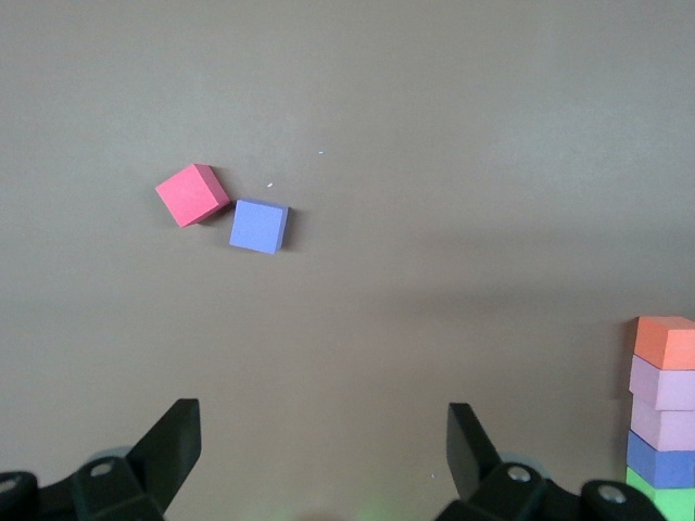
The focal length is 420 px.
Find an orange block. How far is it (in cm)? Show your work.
Location: (665, 342)
Edges: (665, 317), (665, 369)
Size in the image = 369 - 317 = 52 px
True size ≈ 7.6 cm
Depth = focal length · true size / size in the image = 420 · 7.6 / 52 = 61.4 cm
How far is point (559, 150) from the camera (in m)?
0.580
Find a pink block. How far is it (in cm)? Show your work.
Location: (191, 194)
Edges: (169, 209), (216, 179)
Size in the image = √((216 - 169)² + (209 - 179)²) = 56 px
True size ≈ 7.1 cm
Depth = focal length · true size / size in the image = 420 · 7.1 / 56 = 53.2 cm
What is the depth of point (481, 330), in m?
0.628
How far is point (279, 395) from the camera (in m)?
0.644
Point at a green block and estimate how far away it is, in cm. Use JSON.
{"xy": [674, 502], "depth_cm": 60.9}
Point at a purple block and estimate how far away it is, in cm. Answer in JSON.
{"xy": [665, 390], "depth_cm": 58.4}
